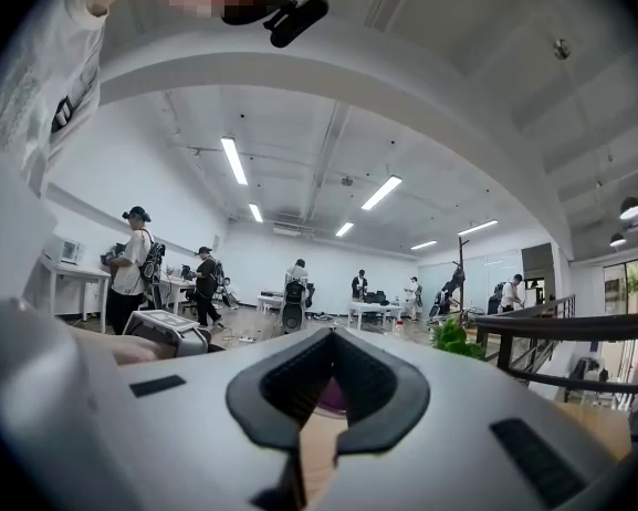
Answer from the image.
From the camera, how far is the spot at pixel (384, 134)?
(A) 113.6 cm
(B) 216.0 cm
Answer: B
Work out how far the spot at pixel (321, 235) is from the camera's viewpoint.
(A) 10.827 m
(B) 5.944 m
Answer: B
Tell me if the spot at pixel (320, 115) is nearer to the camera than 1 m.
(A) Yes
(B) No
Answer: B
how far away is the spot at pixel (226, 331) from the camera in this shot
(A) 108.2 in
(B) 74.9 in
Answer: A
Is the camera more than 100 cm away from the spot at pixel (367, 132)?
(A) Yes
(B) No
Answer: A
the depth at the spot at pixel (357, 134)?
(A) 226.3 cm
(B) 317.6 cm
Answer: A
